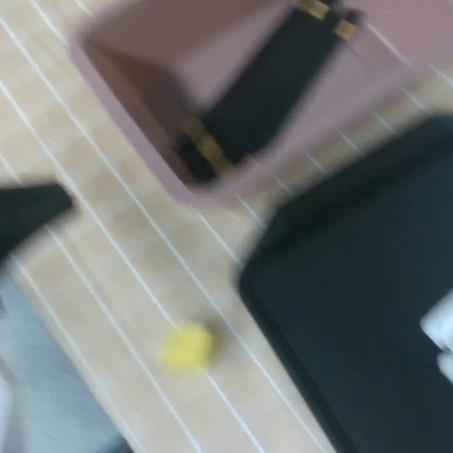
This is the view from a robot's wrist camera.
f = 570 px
what depth is the tray at Around 498 mm.
Does the width of the small yellow block exceed 30 mm? Answer yes or no. yes
Quick check: how far is the tray @ column 371, row 275 from the small yellow block @ column 187, row 346? The distance is about 169 mm.
